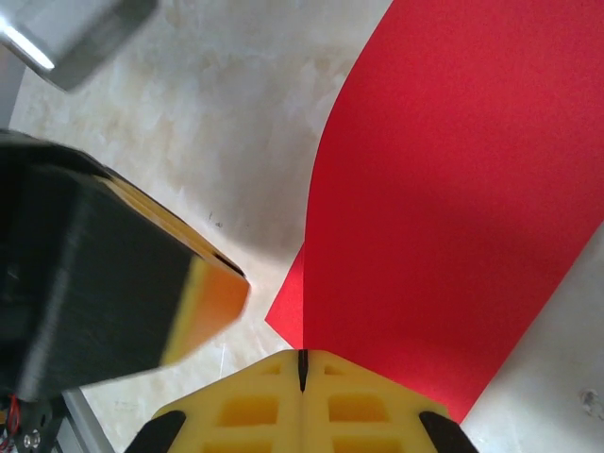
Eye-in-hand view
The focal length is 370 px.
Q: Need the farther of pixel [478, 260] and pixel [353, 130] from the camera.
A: Pixel [353, 130]
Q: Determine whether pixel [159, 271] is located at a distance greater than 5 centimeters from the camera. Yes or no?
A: Yes
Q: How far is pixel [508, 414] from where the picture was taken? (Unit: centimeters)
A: 12.1 centimeters
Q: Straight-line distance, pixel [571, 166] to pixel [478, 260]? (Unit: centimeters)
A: 4.2 centimeters
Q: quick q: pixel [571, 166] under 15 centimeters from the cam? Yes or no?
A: Yes
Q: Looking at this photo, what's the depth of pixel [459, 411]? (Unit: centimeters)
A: 12.8 centimeters
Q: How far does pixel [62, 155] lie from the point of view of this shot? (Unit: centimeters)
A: 12.0 centimeters
